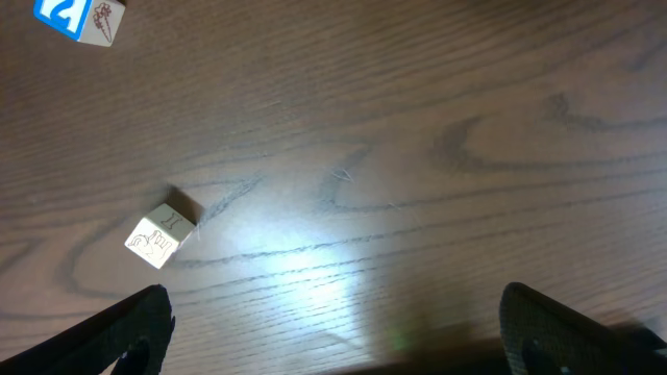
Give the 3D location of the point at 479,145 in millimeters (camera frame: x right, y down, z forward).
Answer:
(105, -29, 238)

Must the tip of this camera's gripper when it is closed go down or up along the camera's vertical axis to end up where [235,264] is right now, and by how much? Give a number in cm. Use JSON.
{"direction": "down", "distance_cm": 2.8}

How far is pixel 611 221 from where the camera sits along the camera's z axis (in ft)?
0.815

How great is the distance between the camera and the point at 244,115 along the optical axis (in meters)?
0.239

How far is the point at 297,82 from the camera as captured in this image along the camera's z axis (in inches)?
9.11

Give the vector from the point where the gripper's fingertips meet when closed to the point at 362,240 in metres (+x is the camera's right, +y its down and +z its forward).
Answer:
(0.025, 0.007, 0.167)

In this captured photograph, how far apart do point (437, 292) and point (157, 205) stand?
0.231 meters

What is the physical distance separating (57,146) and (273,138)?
6.49 inches

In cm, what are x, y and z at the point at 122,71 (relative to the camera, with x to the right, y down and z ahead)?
(-14.6, -8.0, 23.5)

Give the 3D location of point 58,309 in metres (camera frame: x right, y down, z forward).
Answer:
(-0.239, 0.109, 0.294)

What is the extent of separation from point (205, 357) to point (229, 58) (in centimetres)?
25.5

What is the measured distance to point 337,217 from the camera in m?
0.257

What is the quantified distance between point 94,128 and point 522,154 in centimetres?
31.1

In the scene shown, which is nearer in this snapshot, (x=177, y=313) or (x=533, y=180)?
(x=533, y=180)

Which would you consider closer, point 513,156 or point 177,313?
point 513,156

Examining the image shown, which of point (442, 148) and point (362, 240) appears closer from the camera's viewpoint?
point (442, 148)

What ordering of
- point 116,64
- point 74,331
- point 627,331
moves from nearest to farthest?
point 74,331
point 116,64
point 627,331

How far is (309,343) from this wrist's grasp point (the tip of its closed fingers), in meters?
0.222

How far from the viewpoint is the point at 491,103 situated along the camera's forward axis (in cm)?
22.9

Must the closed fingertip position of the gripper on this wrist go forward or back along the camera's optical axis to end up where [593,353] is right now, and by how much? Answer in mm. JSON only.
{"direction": "back", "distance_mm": 36}

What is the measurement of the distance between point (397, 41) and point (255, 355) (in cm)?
28.0

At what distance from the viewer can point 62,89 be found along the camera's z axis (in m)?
0.240

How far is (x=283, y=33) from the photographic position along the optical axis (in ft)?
0.732

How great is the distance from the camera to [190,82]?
0.235 m

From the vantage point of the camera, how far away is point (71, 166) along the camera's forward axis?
0.256 m

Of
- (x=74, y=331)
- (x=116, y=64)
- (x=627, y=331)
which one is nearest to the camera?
(x=74, y=331)

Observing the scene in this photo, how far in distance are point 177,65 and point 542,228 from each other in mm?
290
